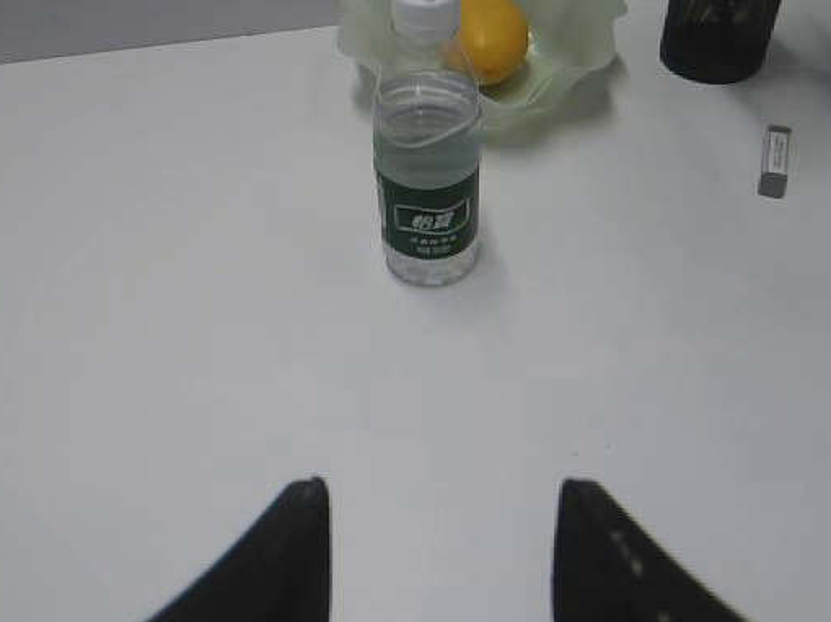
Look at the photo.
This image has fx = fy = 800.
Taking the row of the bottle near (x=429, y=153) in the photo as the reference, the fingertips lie below it.
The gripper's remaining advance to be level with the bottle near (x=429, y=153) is 12.4 in.
